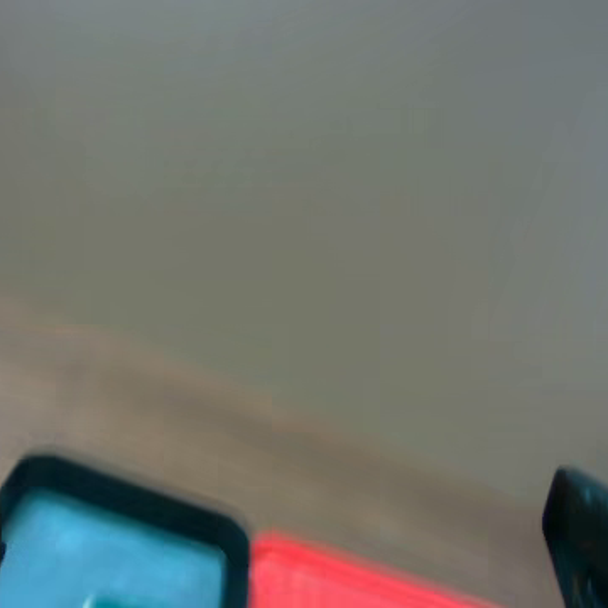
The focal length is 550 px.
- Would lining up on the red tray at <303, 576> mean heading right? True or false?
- true
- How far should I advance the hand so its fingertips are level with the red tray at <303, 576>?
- 9.4 in
